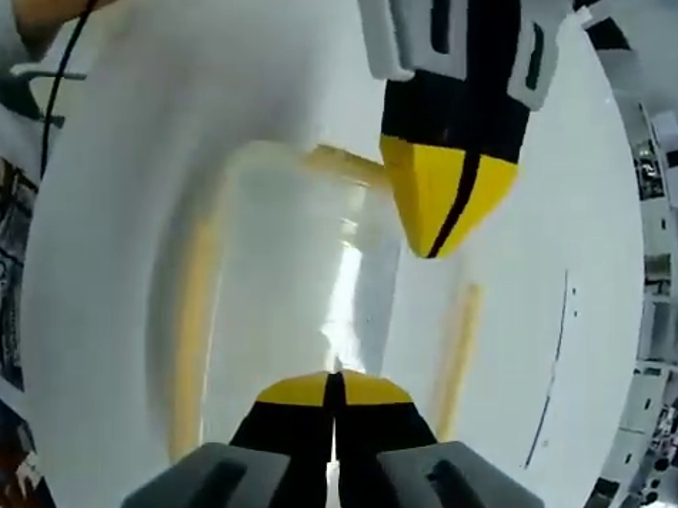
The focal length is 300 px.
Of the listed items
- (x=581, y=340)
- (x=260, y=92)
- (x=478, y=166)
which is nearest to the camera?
(x=478, y=166)

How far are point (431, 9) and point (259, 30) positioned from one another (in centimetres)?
21.1

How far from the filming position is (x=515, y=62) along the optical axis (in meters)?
0.07

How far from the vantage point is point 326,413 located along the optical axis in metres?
0.08

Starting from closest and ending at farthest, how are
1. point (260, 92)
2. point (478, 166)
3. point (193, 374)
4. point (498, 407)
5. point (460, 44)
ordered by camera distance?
1. point (460, 44)
2. point (478, 166)
3. point (193, 374)
4. point (260, 92)
5. point (498, 407)

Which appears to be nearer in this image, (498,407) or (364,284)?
(364,284)

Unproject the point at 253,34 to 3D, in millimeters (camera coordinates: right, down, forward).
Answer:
(-73, -187, 200)

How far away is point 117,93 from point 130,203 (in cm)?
9.5

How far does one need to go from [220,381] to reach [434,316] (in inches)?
6.76

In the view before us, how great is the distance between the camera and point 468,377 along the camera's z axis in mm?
248

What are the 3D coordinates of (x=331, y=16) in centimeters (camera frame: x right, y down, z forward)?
(-0.6, -23.2, 22.7)

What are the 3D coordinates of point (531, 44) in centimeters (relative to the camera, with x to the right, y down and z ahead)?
(6.7, -7.0, 6.8)

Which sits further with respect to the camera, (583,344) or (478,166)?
(583,344)

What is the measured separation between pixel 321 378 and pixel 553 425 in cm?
44.3

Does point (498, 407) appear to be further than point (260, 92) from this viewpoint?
Yes

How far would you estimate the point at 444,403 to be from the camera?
0.777ft

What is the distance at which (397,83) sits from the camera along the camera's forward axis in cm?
7.8

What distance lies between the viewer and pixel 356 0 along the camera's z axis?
0.787 feet

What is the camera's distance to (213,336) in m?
0.18

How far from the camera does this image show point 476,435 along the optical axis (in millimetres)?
250

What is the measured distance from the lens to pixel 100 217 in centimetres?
15.6

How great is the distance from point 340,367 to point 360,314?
0.04 metres

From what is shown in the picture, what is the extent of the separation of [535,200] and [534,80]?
0.929ft
